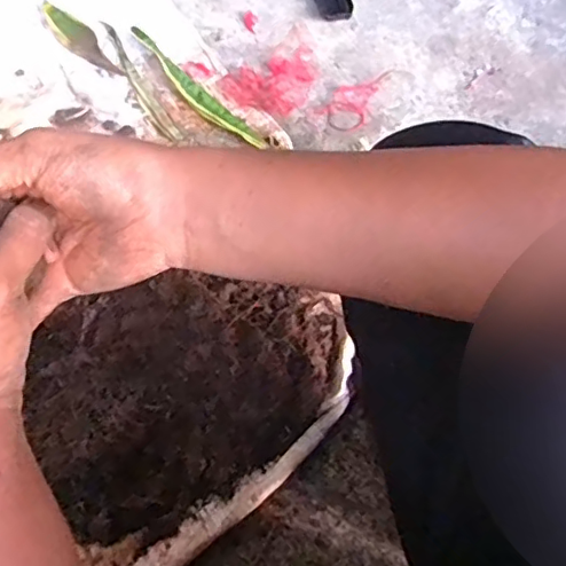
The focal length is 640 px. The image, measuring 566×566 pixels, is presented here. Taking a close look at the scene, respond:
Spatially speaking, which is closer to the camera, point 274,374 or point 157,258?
point 157,258

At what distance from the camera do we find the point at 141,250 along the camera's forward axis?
32.0cm

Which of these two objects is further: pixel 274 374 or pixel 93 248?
pixel 274 374

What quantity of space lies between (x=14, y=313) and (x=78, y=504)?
1.547 ft

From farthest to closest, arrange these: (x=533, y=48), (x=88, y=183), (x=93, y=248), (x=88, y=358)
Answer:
(x=533, y=48) > (x=88, y=358) > (x=93, y=248) > (x=88, y=183)

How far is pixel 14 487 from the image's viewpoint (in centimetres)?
29.7

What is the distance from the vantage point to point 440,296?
336 mm

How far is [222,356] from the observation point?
0.747m

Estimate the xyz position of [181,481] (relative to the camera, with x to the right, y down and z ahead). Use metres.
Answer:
(-0.113, 0.219, 0.729)

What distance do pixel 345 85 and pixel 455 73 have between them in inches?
6.53

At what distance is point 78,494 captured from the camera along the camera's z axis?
70.3 cm

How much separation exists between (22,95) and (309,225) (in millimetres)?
727

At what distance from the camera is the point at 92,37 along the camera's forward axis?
0.926 metres

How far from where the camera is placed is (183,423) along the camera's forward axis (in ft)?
2.398

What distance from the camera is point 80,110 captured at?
88.7cm

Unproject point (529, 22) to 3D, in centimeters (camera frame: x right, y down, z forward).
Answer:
(38.0, -40.1, 97.3)

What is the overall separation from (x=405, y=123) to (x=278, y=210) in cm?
64.9

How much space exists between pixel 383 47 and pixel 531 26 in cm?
23.4

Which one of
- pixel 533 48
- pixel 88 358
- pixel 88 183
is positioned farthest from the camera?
pixel 533 48

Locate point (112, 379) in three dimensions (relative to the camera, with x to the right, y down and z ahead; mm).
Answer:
(-192, 108, 731)

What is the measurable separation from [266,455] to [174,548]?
0.446ft

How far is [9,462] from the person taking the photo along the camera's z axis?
0.982 ft
